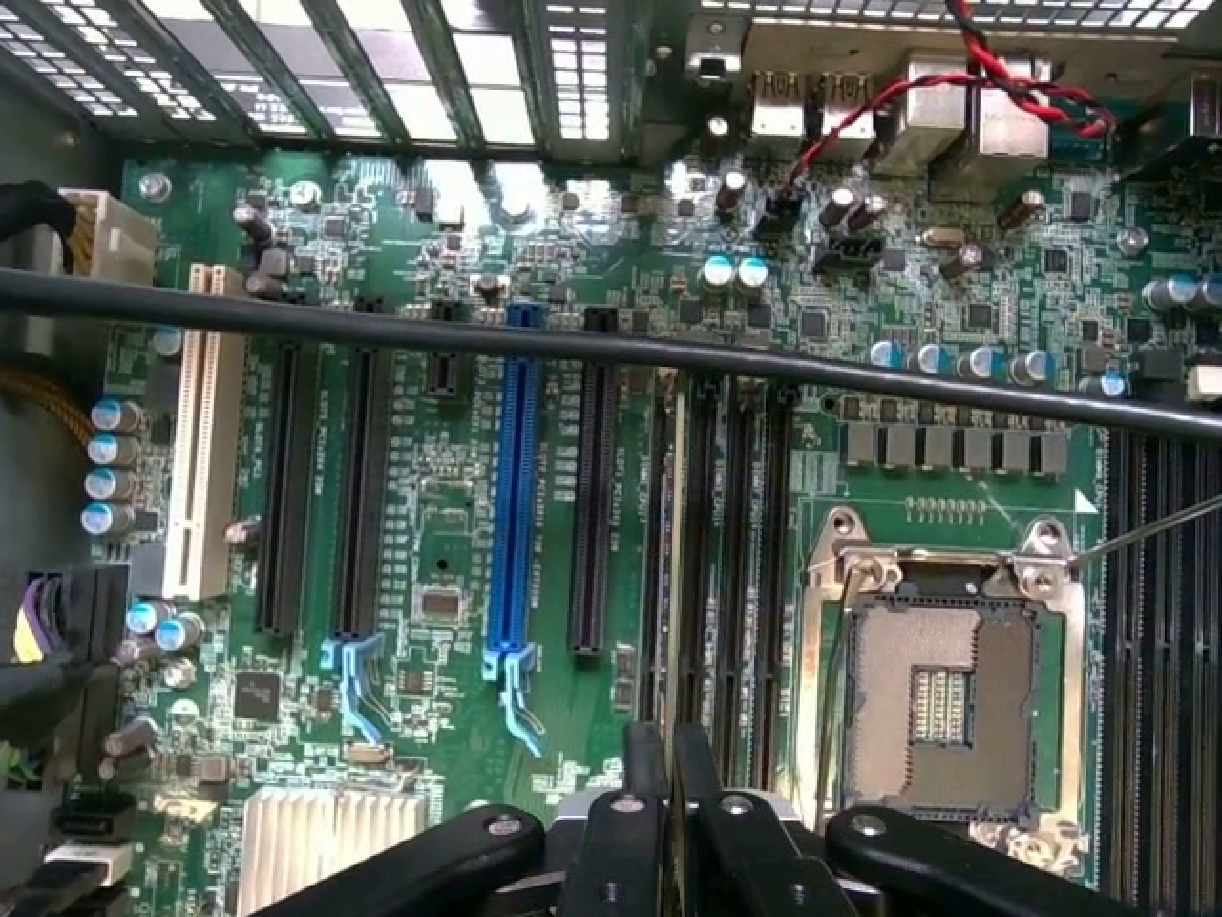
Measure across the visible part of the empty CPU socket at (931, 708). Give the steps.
Physical size ≈ 4.7 cm
Edge pixels: (847, 706), (1022, 712)
Size in pixels = √((1022 − 847)² + (712 − 706)²) = 175 px
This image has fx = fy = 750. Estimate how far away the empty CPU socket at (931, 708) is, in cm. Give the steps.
Depth = focal length × physical size / size in pixels = 750 × 4.7 / 175 = 20.1 cm
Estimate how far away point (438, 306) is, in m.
0.201
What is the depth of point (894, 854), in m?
0.091
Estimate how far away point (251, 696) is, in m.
0.199
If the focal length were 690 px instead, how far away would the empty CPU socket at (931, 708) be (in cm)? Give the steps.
Depth = focal length × physical size / size in pixels = 690 × 4.7 / 175 = 18.5 cm
